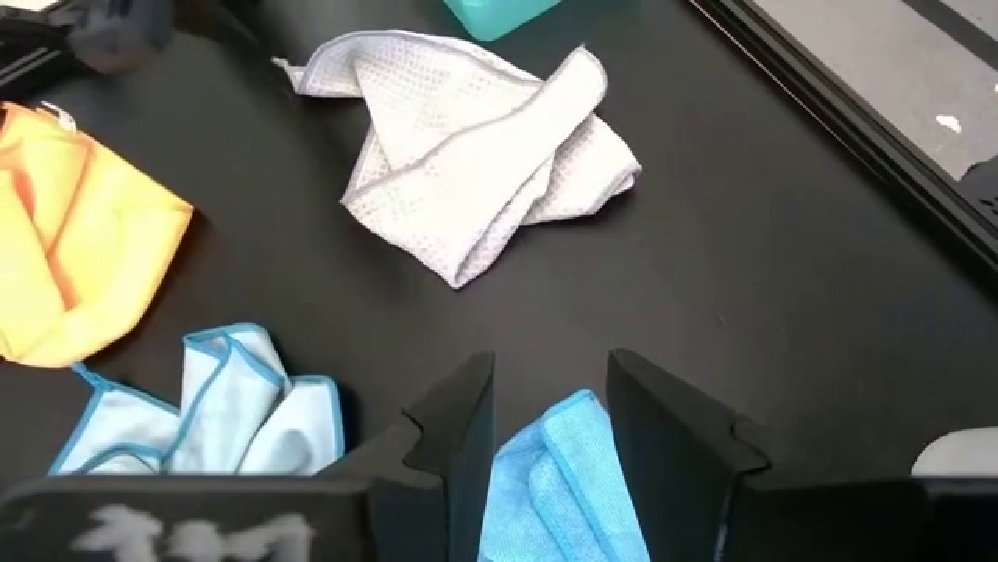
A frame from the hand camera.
### Distance of the blue cloth near (555, 467) from the lens, in cm? A rough figure will do. Use a full sentence.
As far as I can tell, the blue cloth near (555, 467) is 30 centimetres from the camera.

### can u tell if the blue cloth near (555, 467) is left or right of gripper
Use a full sentence.
For alignment with the blue cloth near (555, 467), the direction of travel is right.

